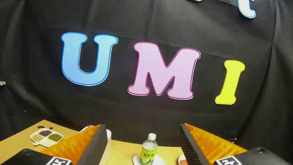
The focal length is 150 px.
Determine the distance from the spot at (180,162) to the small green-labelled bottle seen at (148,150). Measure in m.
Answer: About 0.206 m
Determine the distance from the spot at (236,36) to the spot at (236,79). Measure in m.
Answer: About 0.296 m
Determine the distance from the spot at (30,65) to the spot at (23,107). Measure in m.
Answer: About 0.391 m
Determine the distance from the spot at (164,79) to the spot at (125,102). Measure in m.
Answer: About 0.256 m
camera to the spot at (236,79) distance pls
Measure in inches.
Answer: About 31.1 in
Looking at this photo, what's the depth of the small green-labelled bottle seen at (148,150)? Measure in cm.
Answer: About 54.5 cm
